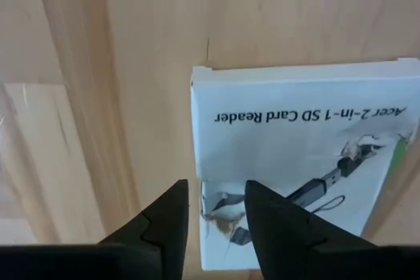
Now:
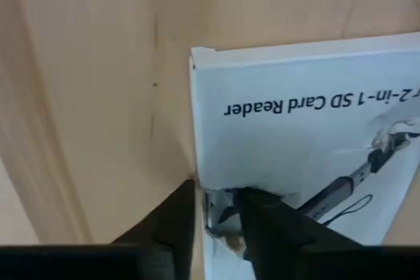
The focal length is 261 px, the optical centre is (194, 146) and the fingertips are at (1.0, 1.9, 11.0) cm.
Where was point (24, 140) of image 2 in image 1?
[99, 130]
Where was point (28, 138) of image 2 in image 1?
[102, 128]
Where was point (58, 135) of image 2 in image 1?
[124, 125]
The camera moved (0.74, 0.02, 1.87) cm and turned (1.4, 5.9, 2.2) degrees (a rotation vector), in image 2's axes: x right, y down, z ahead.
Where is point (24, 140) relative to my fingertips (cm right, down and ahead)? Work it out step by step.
In image 1: (99, 130)
Lens distortion: small
Without the rotation = (99, 130) rotated by (-1.4, -5.9, -2.2) degrees = (67, 140)
Parallax in x = 67 - 24 = 43 px
Pixels from centre = 67 - 194 = -127 px
Depth = (focal length * move right - pixels from centre * move ahead) / parallax = (261 * 0.74 - (-127) * 1.87) / 43 = (193.14 - (-237.49)) / 43 = 430.63 / 43 = 10.0 cm
Right of the camera = (x - centre x) * depth / focal length = (24 - 194) * 10.0 / 261 = -6.5 cm
Down from the camera = (y - centre y) * depth / focal length = (140 - 146) * 10.0 / 261 = -0.2 cm
Offset = (right, down, depth) - fingertips = (-6.5, -0.2, 10.0) - (1.0, 1.9, 11.0) = (-7.5, -2.1, -1.0) cm
Between the fingers? no
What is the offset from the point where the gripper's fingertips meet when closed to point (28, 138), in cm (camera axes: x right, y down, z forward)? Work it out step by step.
In image 1: (102, 128)
Lens distortion: small
Without the rotation = (102, 128) rotated by (-1.4, -5.9, -2.2) degrees = (70, 138)
Parallax in x = 70 - 28 = 42 px
Pixels from centre = 70 - 194 = -124 px
Depth = (focal length * move right - pixels from centre * move ahead) / parallax = (261 * 0.74 - (-124) * 1.87) / 42 = (193.14 - (-231.88)) / 42 = 425.02 / 42 = 10.1 cm
Right of the camera = (x - centre x) * depth / focal length = (28 - 194) * 10.1 / 261 = -6.4 cm
Down from the camera = (y - centre y) * depth / focal length = (138 - 146) * 10.1 / 261 = -0.3 cm
Offset = (right, down, depth) - fingertips = (-6.4, -0.3, 10.1) - (1.0, 1.9, 11.0) = (-7.4, -2.2, -0.9) cm
Between the fingers? no
